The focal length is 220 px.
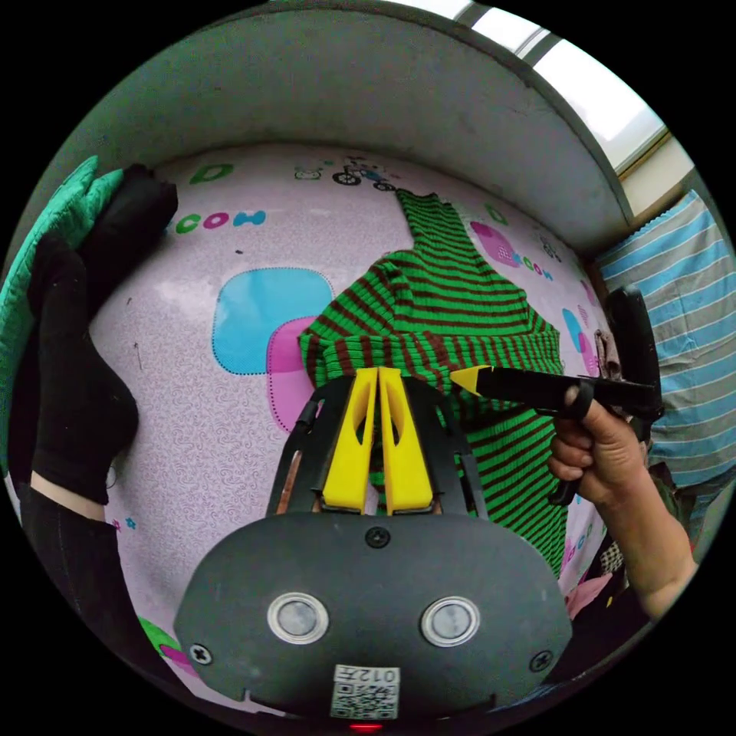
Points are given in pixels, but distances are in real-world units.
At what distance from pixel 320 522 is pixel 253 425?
13.1 centimetres

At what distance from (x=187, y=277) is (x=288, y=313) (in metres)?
0.126

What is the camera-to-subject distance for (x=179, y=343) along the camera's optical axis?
14.8cm

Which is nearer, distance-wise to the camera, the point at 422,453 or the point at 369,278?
the point at 422,453

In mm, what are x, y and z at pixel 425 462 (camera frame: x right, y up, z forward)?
(20, -32, 73)

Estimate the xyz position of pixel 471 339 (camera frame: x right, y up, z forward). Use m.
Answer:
(0.110, 0.038, 0.216)

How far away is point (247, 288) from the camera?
0.178m

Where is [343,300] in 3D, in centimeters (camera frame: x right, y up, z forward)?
(-2.4, 6.8, 19.1)

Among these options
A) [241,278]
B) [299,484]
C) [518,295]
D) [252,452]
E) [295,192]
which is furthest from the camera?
[518,295]

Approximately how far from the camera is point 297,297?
190mm

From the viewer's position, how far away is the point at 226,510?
0.129 meters

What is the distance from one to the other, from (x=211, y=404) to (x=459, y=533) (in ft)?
0.607

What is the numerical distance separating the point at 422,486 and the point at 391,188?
412 mm

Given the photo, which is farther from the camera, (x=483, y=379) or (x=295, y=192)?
(x=295, y=192)

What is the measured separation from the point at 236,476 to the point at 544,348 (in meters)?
0.386

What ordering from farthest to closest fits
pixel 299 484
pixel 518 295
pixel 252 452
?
pixel 518 295
pixel 252 452
pixel 299 484

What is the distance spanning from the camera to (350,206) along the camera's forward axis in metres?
0.242

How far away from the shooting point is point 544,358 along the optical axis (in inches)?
9.59

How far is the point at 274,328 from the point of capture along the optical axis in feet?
0.581

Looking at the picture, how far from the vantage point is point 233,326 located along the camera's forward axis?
0.548 ft

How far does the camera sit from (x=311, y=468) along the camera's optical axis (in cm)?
7.1

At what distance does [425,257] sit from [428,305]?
0.073 meters
